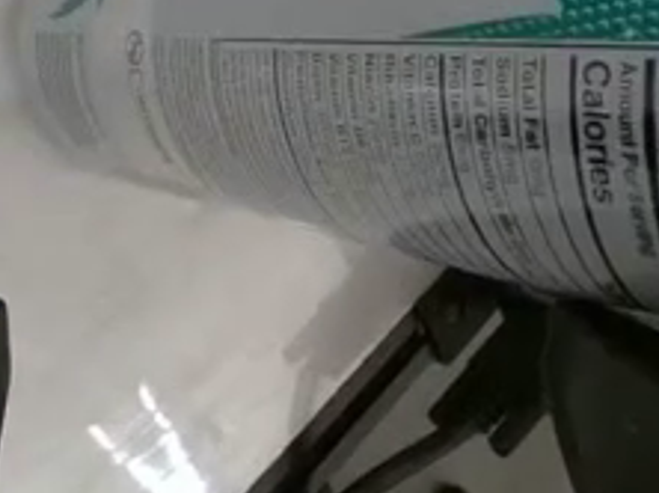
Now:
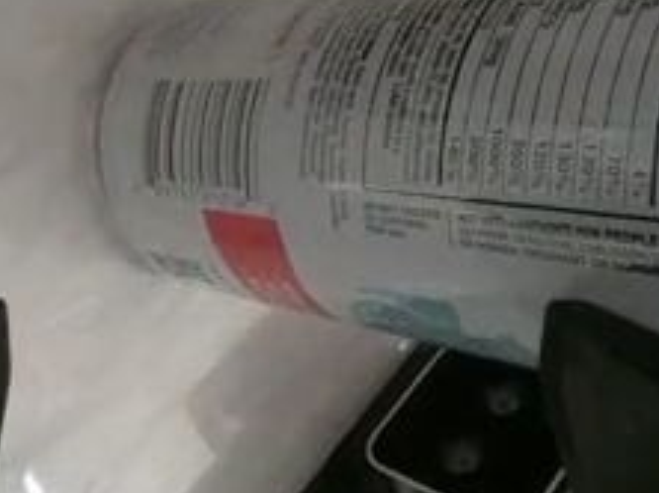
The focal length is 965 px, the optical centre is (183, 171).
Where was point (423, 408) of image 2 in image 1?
hidden
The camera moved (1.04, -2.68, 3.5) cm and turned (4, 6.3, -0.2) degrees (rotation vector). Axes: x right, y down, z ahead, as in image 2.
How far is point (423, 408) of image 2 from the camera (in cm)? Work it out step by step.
Match in image 1: hidden, so can't triangulate
Estimated depth ≈ 23.1 cm
